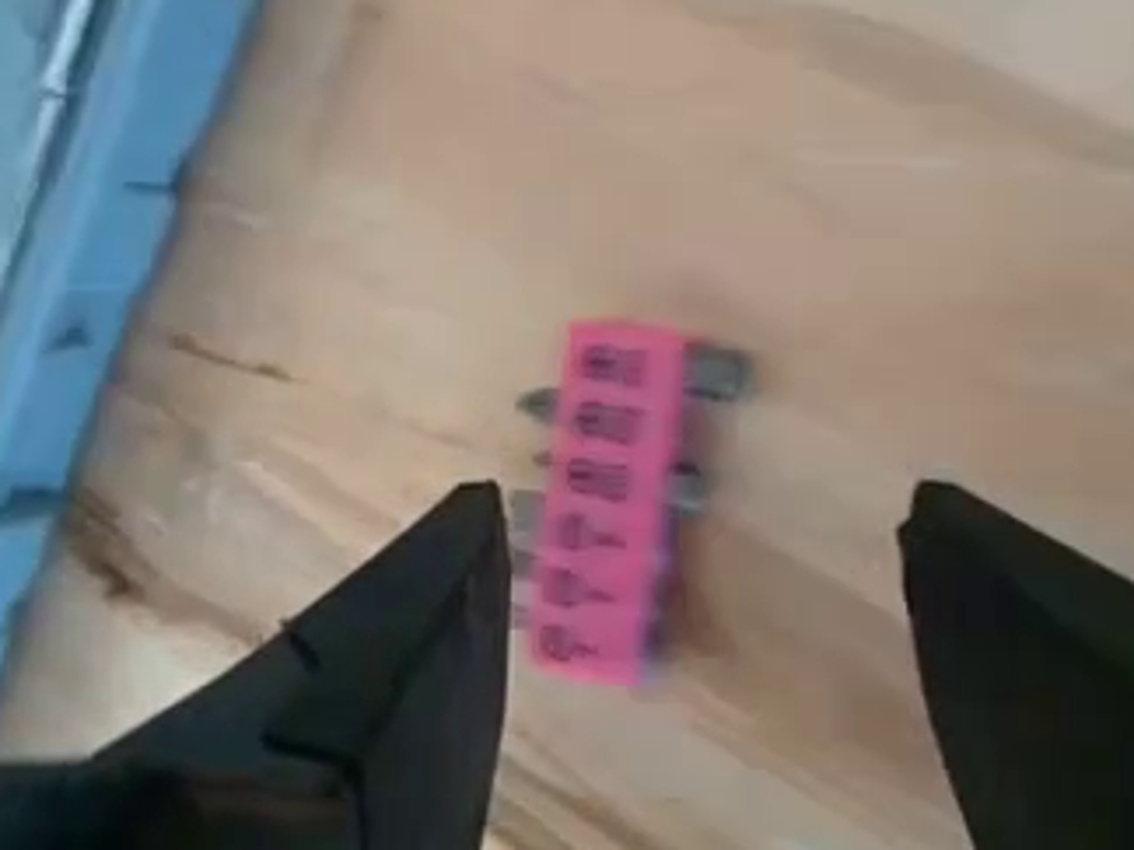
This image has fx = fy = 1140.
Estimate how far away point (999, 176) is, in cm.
14.0
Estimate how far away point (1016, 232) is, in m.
0.139
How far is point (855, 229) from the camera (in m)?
0.148
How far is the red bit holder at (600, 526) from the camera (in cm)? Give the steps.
Real size: about 4.9 cm
Opposite edges: (541, 664), (657, 330)
Apparent size = sqrt((657 - 541)^2 + (664 - 330)^2) = 354 px
Distance from the camera = focal length * real size / apparent size = 1140 * 4.9 / 354 = 15.8 cm
